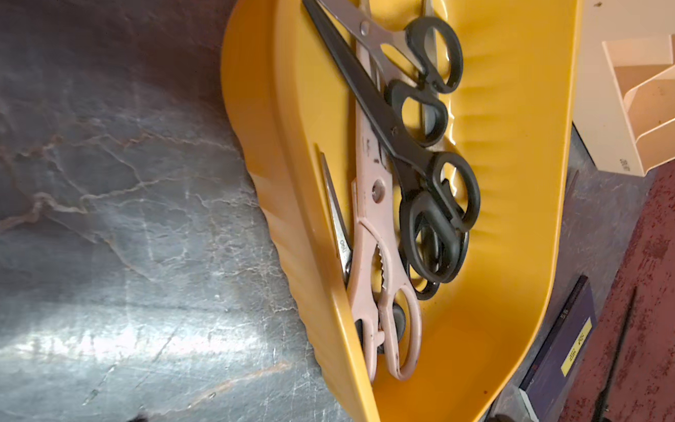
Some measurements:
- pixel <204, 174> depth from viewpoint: 14 cm
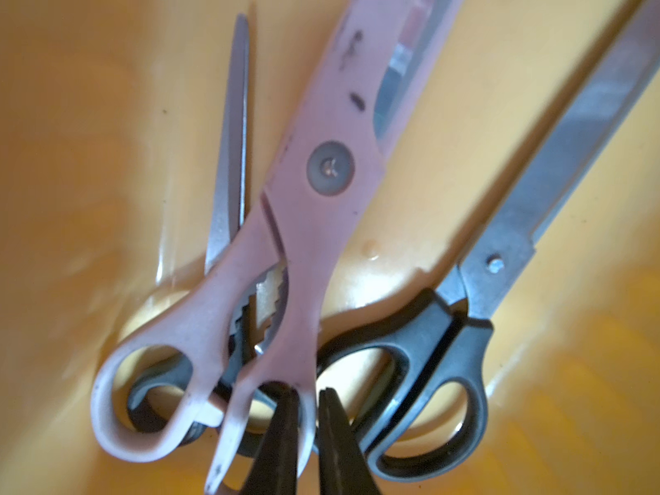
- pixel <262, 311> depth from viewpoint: 9 cm
